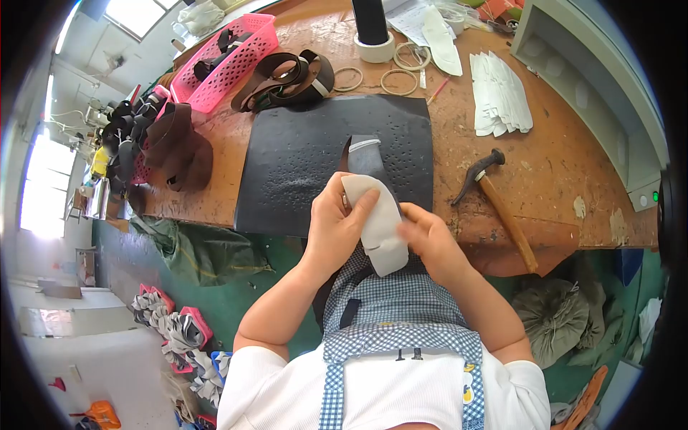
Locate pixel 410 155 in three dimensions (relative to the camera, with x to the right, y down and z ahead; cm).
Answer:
(12.8, -11.5, 37.7)

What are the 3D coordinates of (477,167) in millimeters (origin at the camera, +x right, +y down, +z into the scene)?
(246, -91, 330)

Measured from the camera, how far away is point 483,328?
0.258m

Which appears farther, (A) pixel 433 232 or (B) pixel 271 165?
(B) pixel 271 165

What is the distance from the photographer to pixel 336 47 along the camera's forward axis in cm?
48.6

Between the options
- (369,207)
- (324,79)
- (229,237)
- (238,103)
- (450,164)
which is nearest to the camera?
(369,207)

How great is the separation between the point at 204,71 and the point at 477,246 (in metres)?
1.021

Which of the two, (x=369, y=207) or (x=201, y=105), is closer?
(x=369, y=207)

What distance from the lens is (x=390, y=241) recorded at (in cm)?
27.9

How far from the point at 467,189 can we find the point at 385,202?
0.208 metres

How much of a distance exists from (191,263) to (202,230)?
0.811 ft

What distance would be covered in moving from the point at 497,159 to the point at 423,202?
0.589ft

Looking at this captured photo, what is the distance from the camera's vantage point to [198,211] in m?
0.530

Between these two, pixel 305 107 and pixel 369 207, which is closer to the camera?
pixel 369 207

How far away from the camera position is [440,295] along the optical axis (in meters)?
0.363

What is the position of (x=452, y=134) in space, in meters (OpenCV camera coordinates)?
(0.227, -0.169, 0.379)

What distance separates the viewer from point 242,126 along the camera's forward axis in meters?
0.524

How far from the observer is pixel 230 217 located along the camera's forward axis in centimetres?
48.6

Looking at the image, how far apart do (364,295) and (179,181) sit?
1.799 ft

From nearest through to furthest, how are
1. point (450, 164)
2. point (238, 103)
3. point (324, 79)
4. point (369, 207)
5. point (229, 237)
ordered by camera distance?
point (369, 207) < point (450, 164) < point (324, 79) < point (238, 103) < point (229, 237)

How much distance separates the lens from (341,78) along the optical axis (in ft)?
1.517

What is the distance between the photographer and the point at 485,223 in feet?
1.110

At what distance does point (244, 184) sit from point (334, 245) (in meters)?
0.331
